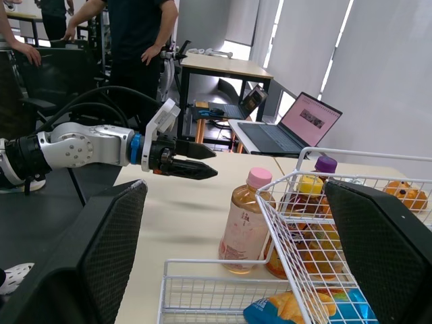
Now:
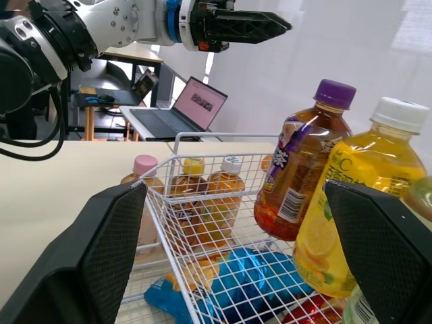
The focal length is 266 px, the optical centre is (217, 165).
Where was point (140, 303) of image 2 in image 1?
[238, 319]
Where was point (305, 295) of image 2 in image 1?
out of view
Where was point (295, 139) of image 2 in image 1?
out of view
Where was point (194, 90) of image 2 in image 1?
[303, 106]
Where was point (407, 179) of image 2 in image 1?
out of view
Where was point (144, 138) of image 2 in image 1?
[249, 151]
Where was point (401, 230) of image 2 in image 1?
on the gripper
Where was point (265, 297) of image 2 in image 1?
out of view
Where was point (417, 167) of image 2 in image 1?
out of view
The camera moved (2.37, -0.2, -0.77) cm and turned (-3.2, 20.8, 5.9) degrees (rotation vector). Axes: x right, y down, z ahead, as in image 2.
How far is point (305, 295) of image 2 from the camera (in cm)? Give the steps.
In image 1: out of view, so can't triangulate
Depth by eye: about 29.6 cm
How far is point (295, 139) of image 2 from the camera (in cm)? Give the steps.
In image 1: out of view, so can't triangulate
Depth by eye: about 23.3 cm
